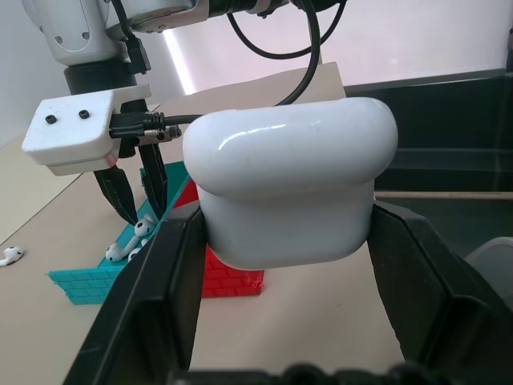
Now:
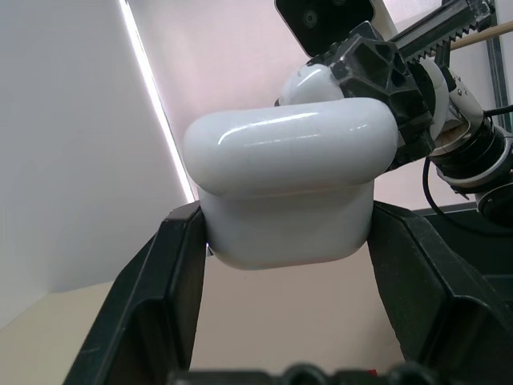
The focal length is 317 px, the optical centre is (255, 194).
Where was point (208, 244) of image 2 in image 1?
on the gripper
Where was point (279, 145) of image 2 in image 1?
moved
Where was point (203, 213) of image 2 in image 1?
on the gripper
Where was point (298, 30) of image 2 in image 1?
out of view
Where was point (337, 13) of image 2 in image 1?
out of view
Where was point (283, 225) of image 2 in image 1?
moved
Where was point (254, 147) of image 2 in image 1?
moved
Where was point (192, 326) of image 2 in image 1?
on the gripper
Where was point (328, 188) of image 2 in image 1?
on the gripper
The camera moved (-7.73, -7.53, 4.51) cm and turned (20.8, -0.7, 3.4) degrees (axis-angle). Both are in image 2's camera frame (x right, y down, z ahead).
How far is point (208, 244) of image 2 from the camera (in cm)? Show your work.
In image 1: it moves with the camera, so can't triangulate
Estimated depth ≈ 9.4 cm
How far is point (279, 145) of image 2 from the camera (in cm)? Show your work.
In image 1: it moved, so can't triangulate
Estimated depth ≈ 7.0 cm
